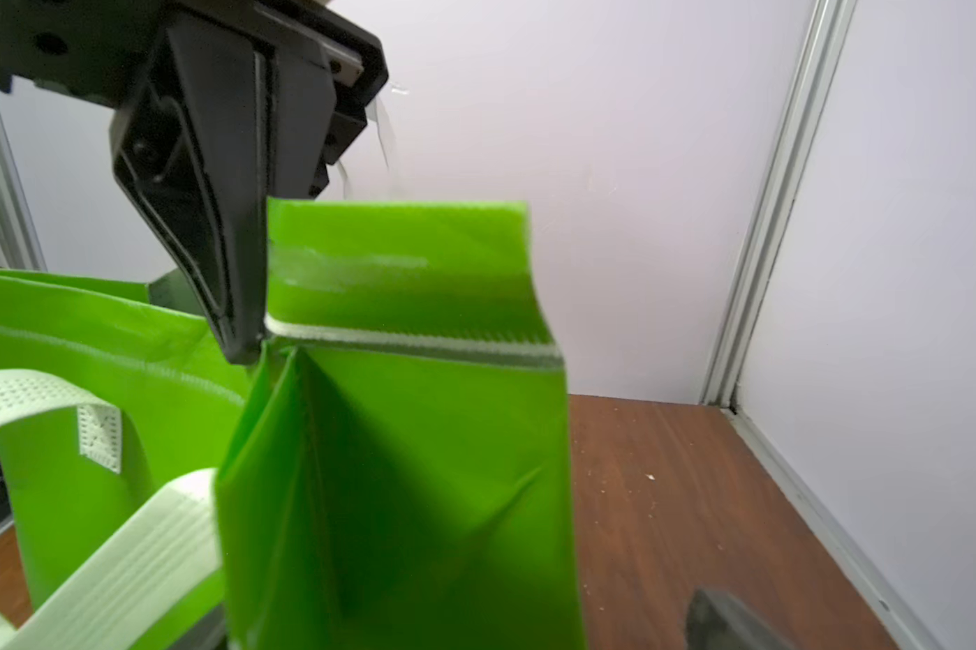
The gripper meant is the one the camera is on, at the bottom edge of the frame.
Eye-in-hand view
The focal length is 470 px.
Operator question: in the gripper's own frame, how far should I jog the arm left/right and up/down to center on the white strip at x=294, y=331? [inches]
1.2 in to the left; 2.1 in up.
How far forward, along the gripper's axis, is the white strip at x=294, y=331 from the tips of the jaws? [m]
0.016 m.
